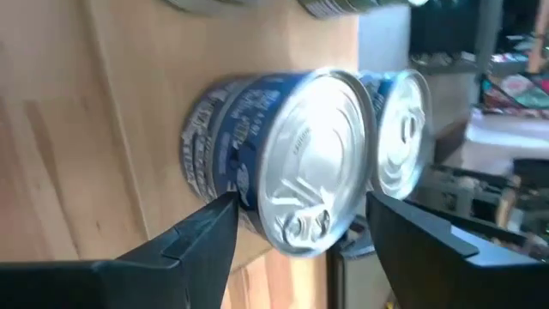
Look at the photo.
Question: What's the distance to the spot at pixel (443,51) from the camera position? Roughly is fine.
Answer: Around 2.3 meters

Question: Identify the one closer to the camera: the spot at pixel (339,151) or the spot at pixel (450,34).
Answer: The spot at pixel (339,151)

Question: Could you check which is nearer to the camera, the spot at pixel (509,60) or the spot at pixel (124,213)?
Answer: The spot at pixel (124,213)

Question: distance the spot at pixel (443,51) and the spot at pixel (339,151)
Roughly is fine.
Answer: Around 2.7 meters

Question: Which has the larger depth value, the spot at pixel (396,57) or the spot at pixel (473,178)?
Answer: The spot at pixel (473,178)

Question: What's the straight distance from the spot at pixel (124,213) over to the spot at pixel (450,34)? Roughly is fine.
Answer: Around 2.7 meters

